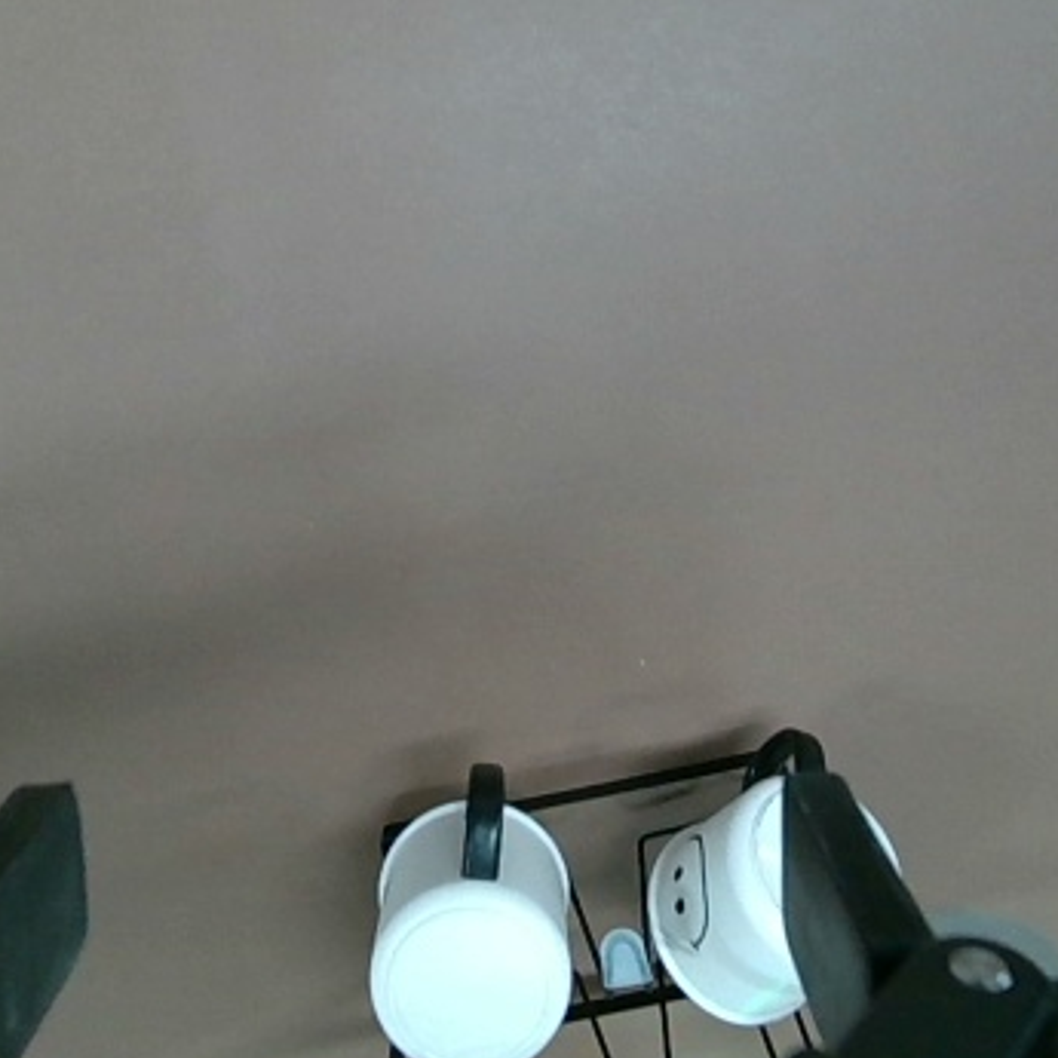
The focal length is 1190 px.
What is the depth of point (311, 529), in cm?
62.6
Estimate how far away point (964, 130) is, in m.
0.613
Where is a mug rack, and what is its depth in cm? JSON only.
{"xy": [694, 774], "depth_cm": 64.7}
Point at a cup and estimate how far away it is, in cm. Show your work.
Pixel: (467, 961)
Endpoints: (381, 923), (562, 923)
Size in the image = 562 - 381 = 181 px
Actual size ≈ 7.9 cm
Distance = focal length · actual size / size in the image = 1190 · 7.9 / 181 = 51.9 cm
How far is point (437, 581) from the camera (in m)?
0.632
